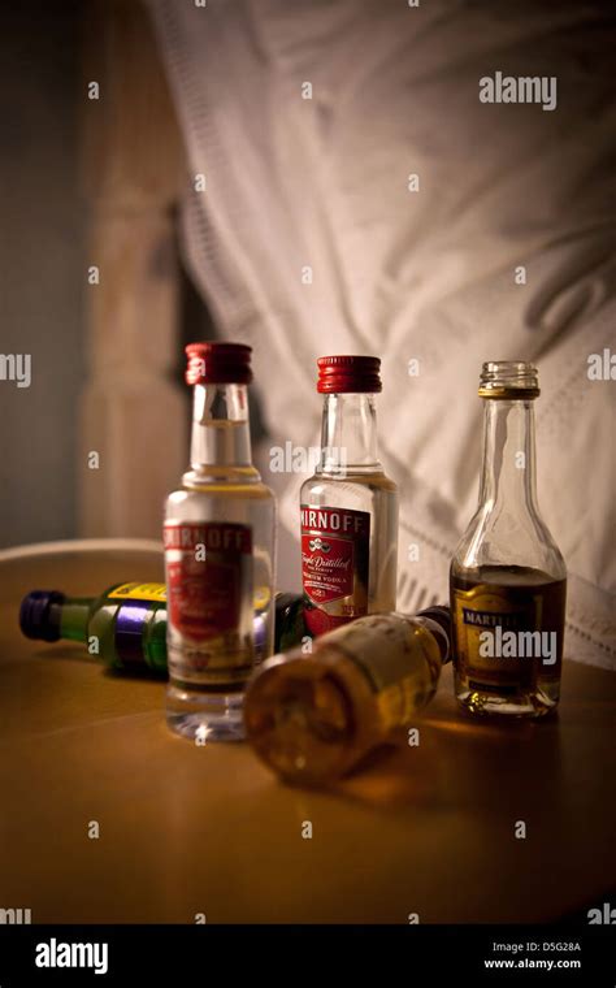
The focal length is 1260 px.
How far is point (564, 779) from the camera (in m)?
0.353
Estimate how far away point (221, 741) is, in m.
0.371
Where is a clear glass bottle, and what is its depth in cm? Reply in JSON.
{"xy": [218, 554], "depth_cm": 35.5}
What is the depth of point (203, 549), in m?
0.356
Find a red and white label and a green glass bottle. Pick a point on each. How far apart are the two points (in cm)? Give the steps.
Red and white label: at (335, 560), depth ≈ 40.2 cm
Green glass bottle: at (131, 624), depth ≈ 41.4 cm
Gap across the image ≈ 7.0 cm
Depth gap = 41.4 - 40.2 = 1.2 cm
Straight-line distance = √(gap across the image² + depth gap²) = √(7.0² + 1.2²) = 7.1 cm
